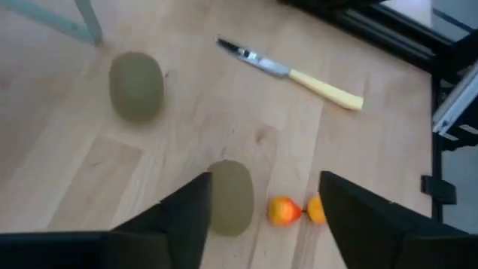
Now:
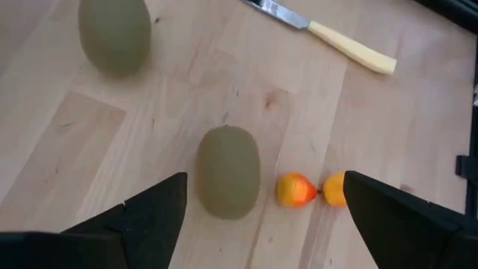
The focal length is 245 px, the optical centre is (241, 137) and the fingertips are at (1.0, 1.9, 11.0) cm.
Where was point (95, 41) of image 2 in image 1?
[123, 96]
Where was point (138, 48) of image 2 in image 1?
[154, 99]
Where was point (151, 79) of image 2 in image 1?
[163, 123]
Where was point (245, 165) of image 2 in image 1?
[240, 192]
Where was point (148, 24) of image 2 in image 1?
[162, 81]
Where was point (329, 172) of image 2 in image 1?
[311, 194]
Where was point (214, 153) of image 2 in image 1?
[215, 182]
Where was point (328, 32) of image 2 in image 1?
[306, 77]
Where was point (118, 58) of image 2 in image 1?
[139, 109]
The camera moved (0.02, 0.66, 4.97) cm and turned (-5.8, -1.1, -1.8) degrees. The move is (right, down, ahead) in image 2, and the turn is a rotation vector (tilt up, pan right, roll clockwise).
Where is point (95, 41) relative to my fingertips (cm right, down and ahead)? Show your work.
Same point in image 1: (123, 96)
Lens distortion: small
Without the rotation = (123, 96) rotated by (5.8, 1.1, 1.8) degrees = (128, 67)
Parallax in x = 128 − 95 = 33 px
Pixels from centre = 128 − 241 = -113 px
Depth = (focal length × move right − pixels from centre × move ahead) ÷ parallax = (245 × 0.02 − (-113) × 4.97) ÷ 33 = (4.9 − (-561.61)) ÷ 33 = 566.51 ÷ 33 = 17.2 cm
Right of the camera ≈ -10.4 cm
Down from the camera ≈ -6.8 cm
From the fingertips = (right, down, depth) − fingertips = (-10.4, -6.8, 17.2) − (1.0, 1.9, 11.0) = (-11.4, -8.7, 6.2) cm
Between the fingers? no
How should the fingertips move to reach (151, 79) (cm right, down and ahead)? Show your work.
Same point in image 1: (163, 123)
Lens distortion: small
Without the rotation = (163, 123) rotated by (5.8, 1.1, 1.8) degrees = (168, 96)
Parallax in x = 168 − 151 = 17 px
Pixels from centre = 168 − 241 = -73 px
Depth = (focal length × move right − pixels from centre × move ahead) ÷ parallax = (245 × 0.02 − (-73) × 4.97) ÷ 17 = (4.9 − (-362.81)) ÷ 17 = 367.71 ÷ 17 = 21.6 cm
Right of the camera = (x − centre x) × depth ÷ focal length = (151 − 241) × 21.6 ÷ 245 = -7.9 cm
Down from the camera = (y − centre y) × depth ÷ focal length = (79 − 137) × 21.6 ÷ 245 = -5.1 cm
From the fingertips = (right, down, depth) − fingertips = (-7.9, -5.1, 21.6) − (1.0, 1.9, 11.0) = (-8.9, -7.0, 10.6) cm
Between the fingers? no
